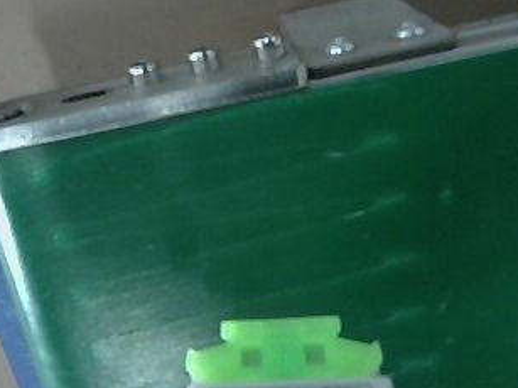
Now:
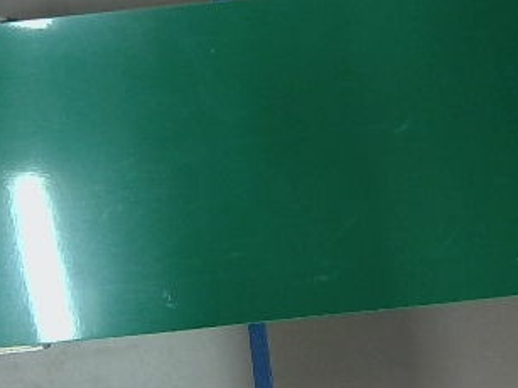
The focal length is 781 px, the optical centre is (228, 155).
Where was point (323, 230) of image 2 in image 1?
out of view
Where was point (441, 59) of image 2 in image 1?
out of view
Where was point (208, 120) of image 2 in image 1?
out of view
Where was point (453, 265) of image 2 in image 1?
out of view
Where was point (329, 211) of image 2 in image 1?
out of view
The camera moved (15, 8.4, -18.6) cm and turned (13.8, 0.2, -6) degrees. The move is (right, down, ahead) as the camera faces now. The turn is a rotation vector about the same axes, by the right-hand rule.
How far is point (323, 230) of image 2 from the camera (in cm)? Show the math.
Match in image 1: out of view, so can't triangulate
Depth ≈ 36.6 cm
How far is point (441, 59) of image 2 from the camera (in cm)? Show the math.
Match in image 1: out of view, so can't triangulate
Depth ≈ 36.0 cm
